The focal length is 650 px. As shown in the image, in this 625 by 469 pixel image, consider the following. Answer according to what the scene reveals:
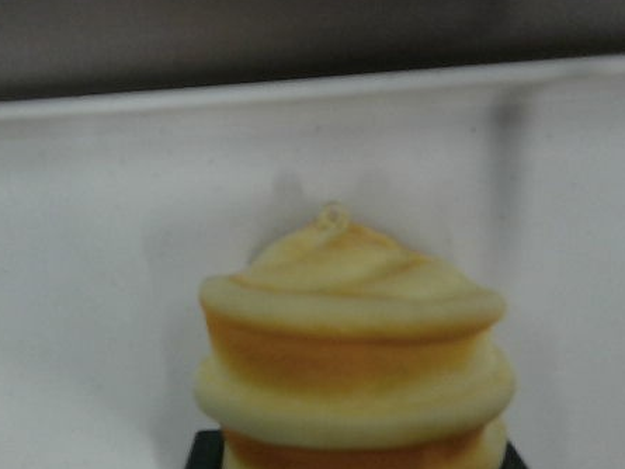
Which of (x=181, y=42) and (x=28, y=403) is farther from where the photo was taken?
(x=28, y=403)

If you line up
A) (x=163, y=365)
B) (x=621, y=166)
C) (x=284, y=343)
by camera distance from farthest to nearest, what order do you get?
(x=163, y=365)
(x=621, y=166)
(x=284, y=343)

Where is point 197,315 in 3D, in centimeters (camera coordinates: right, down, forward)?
(-2.7, 1.9, 15.0)

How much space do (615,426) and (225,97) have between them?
0.390ft

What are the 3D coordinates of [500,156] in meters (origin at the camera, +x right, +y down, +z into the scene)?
(0.039, -0.016, 0.135)

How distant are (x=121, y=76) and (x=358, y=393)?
79 mm

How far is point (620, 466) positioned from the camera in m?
0.161

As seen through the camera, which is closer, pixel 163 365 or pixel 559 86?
pixel 559 86

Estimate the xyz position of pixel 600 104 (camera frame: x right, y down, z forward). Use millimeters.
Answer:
(57, -26, 131)

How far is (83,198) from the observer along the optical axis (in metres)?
0.141

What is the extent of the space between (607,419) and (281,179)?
0.316ft

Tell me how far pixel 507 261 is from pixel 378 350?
0.152 feet

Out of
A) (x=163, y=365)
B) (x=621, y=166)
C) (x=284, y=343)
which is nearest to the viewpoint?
(x=284, y=343)

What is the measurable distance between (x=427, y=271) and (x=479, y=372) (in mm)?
20

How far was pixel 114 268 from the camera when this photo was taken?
147 millimetres

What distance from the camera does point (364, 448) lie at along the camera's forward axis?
0.113 meters

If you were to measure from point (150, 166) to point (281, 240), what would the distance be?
3.3 centimetres

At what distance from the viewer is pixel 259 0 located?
12.7 cm

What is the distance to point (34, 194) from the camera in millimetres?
141

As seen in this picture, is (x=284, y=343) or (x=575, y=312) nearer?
(x=284, y=343)

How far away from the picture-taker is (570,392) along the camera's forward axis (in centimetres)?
15.4

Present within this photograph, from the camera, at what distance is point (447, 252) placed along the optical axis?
0.470ft

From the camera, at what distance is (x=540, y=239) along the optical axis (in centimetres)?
14.2
